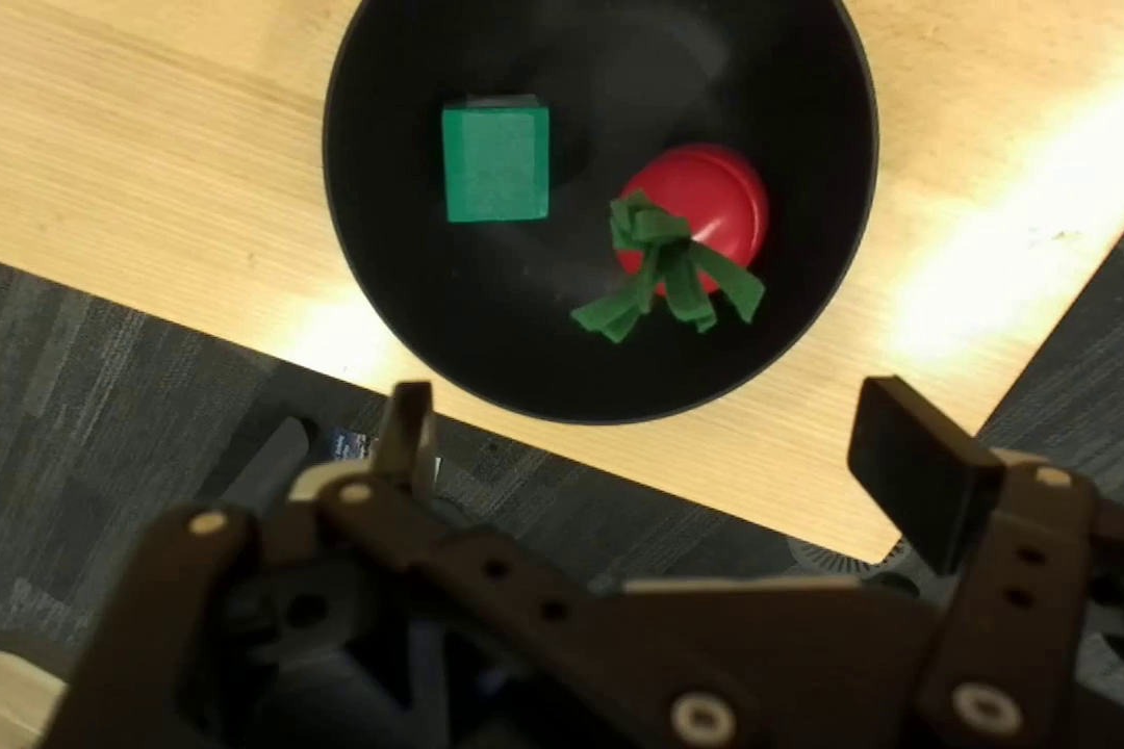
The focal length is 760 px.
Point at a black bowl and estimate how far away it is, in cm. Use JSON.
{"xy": [660, 74], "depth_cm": 27.8}
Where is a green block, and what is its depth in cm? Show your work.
Position in the image: (493, 128)
Opposite edges: (494, 99), (500, 221)
Span in pixels = √((500 − 494)² + (221 − 99)²) = 122 px
Physical span ≈ 4.2 cm
Distance from the camera = focal length × physical span / span in pixels = 760 × 4.2 / 122 = 26.2 cm
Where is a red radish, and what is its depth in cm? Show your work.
Position in the image: (701, 183)
Opposite edges: (654, 160), (768, 228)
Span in pixels = √((768 − 654)² + (228 − 160)²) = 133 px
Physical span ≈ 4.5 cm
Distance from the camera = focal length × physical span / span in pixels = 760 × 4.5 / 133 = 25.7 cm
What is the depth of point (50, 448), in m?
1.633
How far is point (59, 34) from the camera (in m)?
0.310
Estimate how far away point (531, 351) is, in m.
0.301
